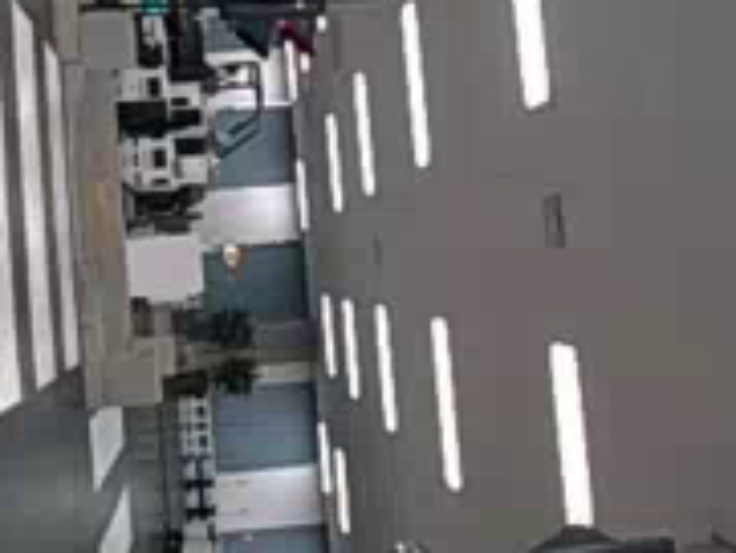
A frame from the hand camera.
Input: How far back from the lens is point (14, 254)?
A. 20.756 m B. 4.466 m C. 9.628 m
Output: B
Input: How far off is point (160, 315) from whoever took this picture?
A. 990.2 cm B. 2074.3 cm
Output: A
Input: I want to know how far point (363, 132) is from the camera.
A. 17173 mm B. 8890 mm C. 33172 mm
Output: B
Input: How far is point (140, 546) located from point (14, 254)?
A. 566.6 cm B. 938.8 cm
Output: A
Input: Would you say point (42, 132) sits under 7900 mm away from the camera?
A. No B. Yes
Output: B
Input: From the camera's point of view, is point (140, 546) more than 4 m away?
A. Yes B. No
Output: A
